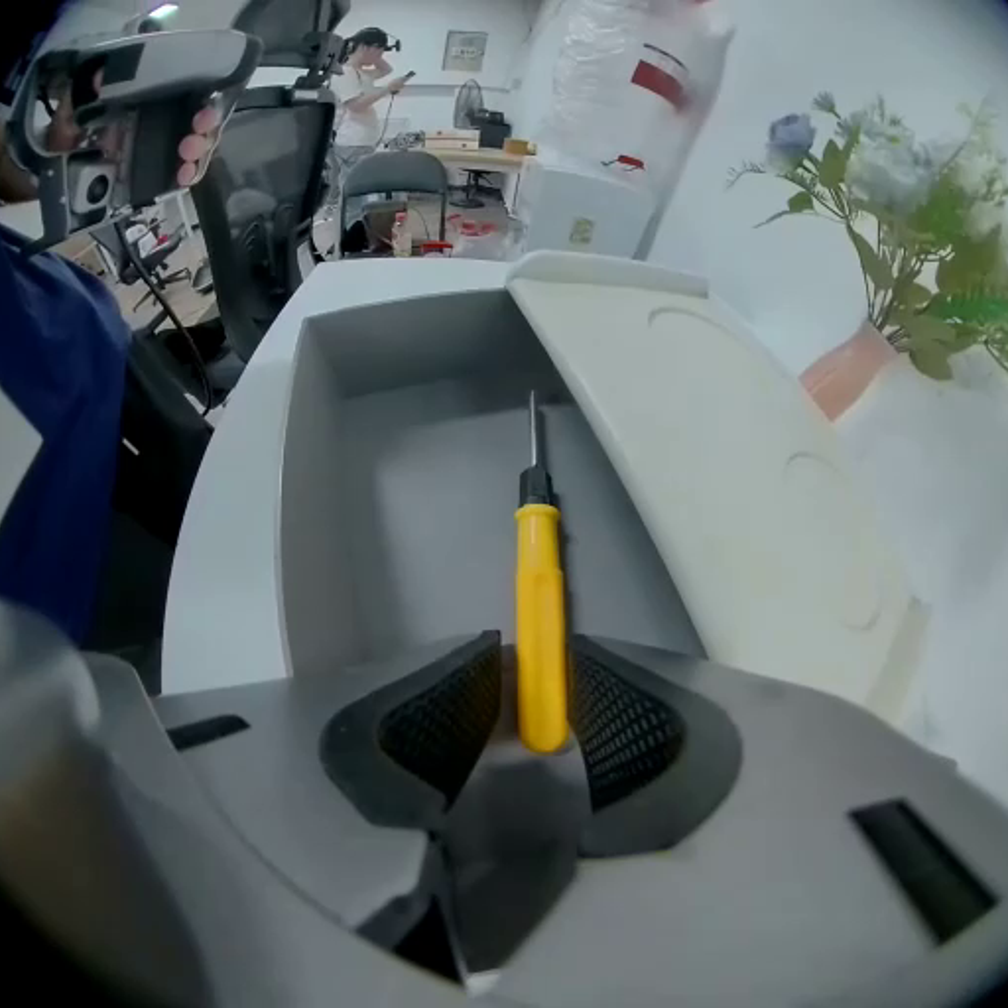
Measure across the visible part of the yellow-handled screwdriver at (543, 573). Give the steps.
True span ≈ 2.0 cm
Edges: (517, 574), (564, 573)
Apparent span = sqrt((564 - 517)^2 + (574 - 573)^2) = 47 px
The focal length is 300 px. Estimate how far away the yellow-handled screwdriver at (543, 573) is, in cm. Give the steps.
Depth = focal length * true span / apparent span = 300 * 2.0 / 47 = 12.8 cm
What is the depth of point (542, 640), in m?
0.11
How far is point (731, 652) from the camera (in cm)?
6.9
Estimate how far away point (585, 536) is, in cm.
13.9
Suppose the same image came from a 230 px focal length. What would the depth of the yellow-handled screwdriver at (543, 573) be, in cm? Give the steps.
Depth = focal length * true span / apparent span = 230 * 2.0 / 47 = 9.8 cm
